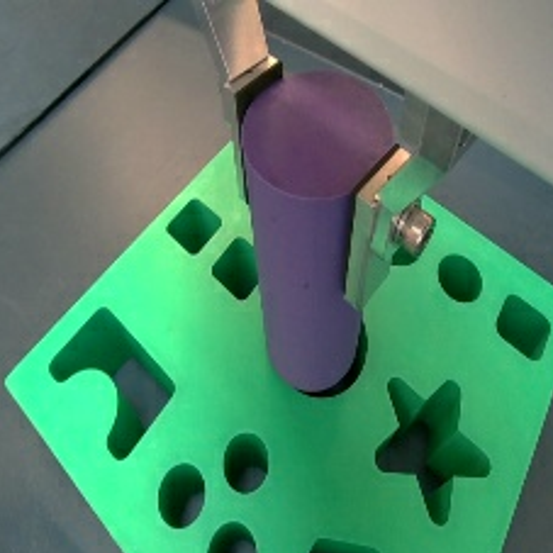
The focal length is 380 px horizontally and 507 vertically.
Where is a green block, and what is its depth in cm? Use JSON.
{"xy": [468, 344], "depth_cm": 21.2}
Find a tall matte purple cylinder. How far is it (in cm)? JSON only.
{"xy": [310, 140], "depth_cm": 12.5}
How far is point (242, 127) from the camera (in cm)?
13.0
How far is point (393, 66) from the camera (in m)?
0.076
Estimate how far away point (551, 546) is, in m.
0.218
